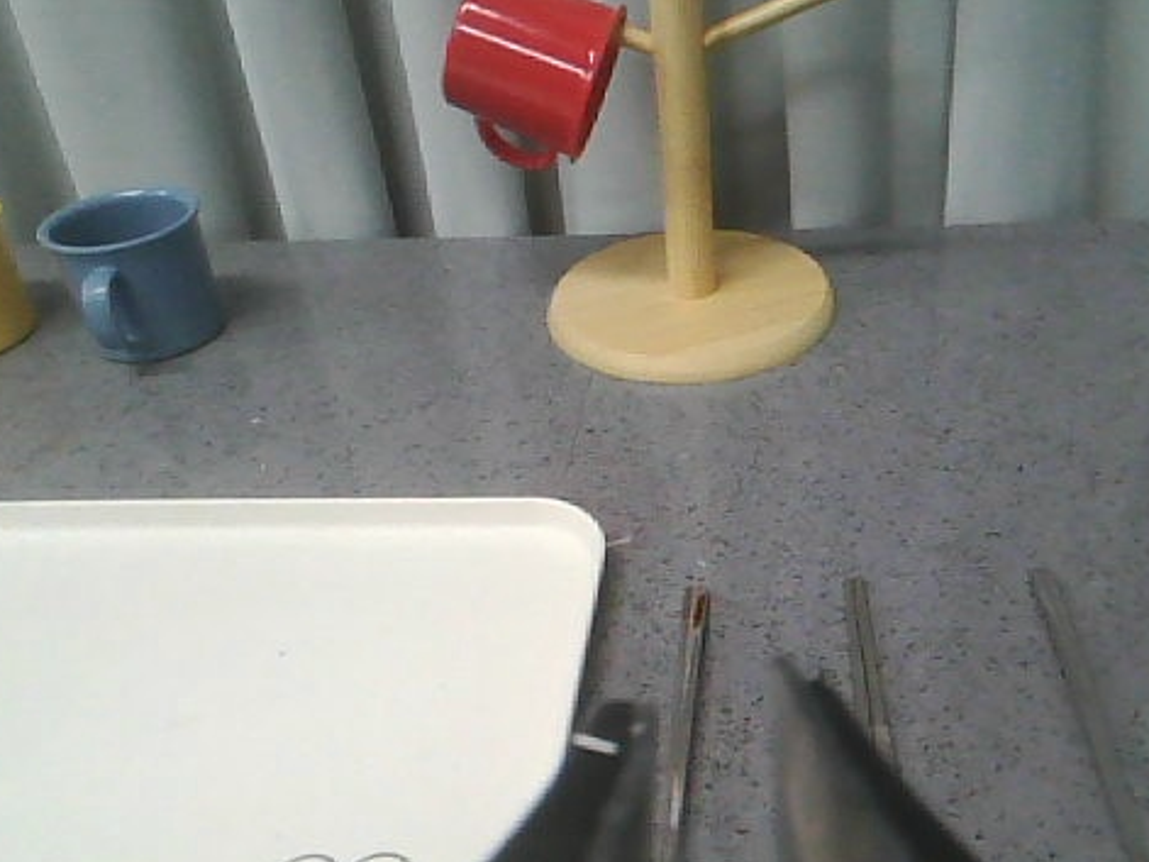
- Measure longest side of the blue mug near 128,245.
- 9.1 cm
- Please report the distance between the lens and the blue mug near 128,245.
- 57.7 cm
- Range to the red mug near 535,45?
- 51.9 cm
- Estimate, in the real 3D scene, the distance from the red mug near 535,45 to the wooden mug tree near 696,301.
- 15.2 cm
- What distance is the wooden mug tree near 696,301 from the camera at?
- 61.3 cm
